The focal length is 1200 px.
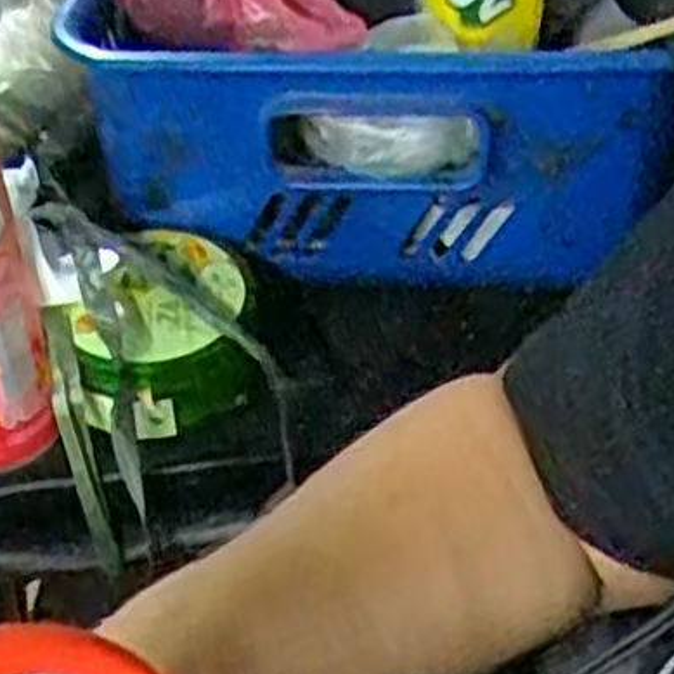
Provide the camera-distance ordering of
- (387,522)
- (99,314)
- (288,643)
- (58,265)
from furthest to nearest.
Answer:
1. (58,265)
2. (99,314)
3. (387,522)
4. (288,643)

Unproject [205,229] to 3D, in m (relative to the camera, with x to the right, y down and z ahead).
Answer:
(-0.068, -0.055, 0.617)

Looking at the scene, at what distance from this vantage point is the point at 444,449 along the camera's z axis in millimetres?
376

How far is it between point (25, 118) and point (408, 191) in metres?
0.237

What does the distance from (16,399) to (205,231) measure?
13.4cm

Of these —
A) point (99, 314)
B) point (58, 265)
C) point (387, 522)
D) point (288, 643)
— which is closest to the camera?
point (288, 643)

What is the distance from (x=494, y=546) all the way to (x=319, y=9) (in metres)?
0.307

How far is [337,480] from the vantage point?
1.195 feet

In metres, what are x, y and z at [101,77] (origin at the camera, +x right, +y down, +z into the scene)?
(-0.111, -0.123, 0.560)

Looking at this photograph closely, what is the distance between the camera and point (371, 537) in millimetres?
337

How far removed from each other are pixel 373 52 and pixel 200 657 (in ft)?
1.174

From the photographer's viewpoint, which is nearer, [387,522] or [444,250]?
[387,522]

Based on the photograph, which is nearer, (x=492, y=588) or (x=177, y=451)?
(x=492, y=588)

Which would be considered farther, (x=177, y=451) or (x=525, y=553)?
(x=177, y=451)

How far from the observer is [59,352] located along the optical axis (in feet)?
1.792

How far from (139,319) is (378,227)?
0.133 meters

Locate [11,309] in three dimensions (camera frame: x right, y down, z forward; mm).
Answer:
(-147, -13, 533)

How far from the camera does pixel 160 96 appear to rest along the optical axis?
0.567 meters

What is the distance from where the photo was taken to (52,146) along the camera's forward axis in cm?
69.8

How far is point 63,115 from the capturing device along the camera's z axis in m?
0.689

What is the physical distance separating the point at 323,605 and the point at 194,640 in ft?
0.155

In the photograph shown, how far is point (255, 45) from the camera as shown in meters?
0.559

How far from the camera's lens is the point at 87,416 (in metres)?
0.567
